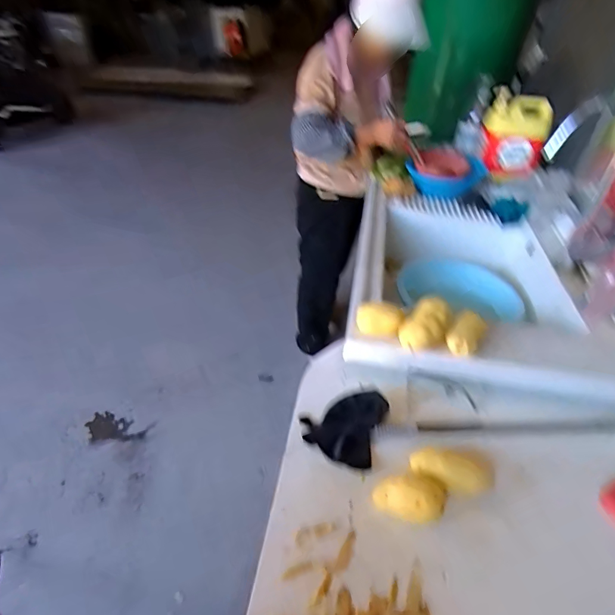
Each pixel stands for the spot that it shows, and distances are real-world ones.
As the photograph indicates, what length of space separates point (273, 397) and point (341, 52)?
4.473 ft

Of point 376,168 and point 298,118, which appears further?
point 376,168

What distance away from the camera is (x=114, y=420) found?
168.2 centimetres

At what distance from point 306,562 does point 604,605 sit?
0.400 meters

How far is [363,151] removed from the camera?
133.5cm

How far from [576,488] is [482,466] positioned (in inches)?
5.25

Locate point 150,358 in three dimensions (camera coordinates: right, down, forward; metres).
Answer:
(-0.717, 0.233, 1.884)

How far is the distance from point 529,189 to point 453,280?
418 millimetres

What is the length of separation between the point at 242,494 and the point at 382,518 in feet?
3.572

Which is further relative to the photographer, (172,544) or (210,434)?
(210,434)

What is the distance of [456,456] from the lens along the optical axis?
2.217ft

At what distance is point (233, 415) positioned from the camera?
1821 millimetres

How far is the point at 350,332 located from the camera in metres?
0.808

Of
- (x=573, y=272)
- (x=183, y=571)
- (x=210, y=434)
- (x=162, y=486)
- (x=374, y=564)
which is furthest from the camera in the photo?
(x=210, y=434)

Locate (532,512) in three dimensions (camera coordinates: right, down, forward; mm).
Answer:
(345, 314, 632)

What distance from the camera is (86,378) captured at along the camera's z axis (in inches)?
70.77

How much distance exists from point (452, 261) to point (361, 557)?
3.450 ft

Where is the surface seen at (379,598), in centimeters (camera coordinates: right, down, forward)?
(9.2, 37.2, 52.7)

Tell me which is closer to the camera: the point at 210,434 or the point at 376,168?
the point at 376,168

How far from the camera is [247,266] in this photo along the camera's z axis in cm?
198.1

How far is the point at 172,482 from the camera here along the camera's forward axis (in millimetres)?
1547

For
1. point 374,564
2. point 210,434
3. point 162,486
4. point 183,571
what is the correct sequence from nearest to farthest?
point 374,564 < point 183,571 < point 162,486 < point 210,434

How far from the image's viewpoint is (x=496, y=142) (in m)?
1.442
